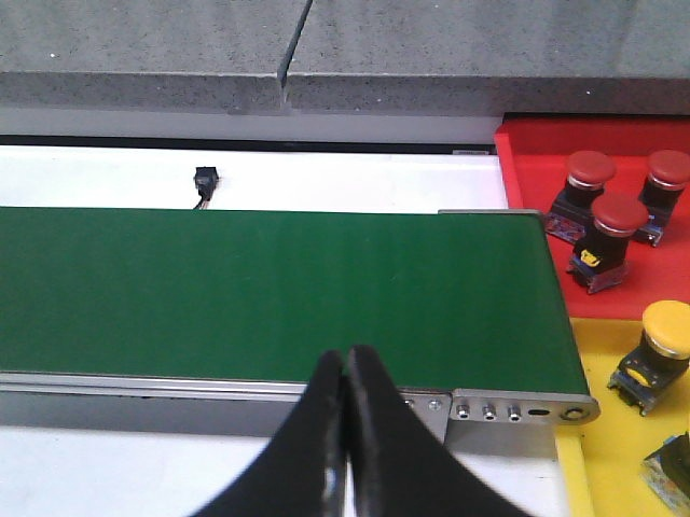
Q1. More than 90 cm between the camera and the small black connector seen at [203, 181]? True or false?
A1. False.

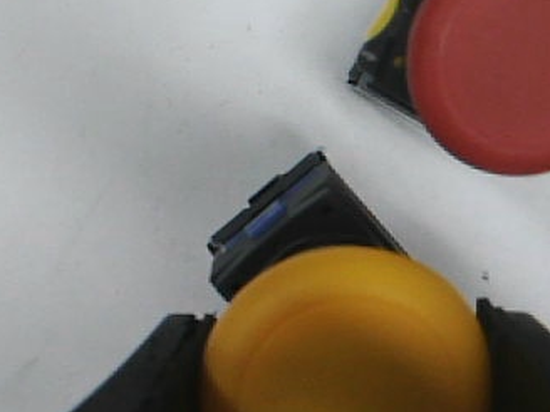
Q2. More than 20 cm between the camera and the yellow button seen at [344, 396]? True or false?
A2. False.

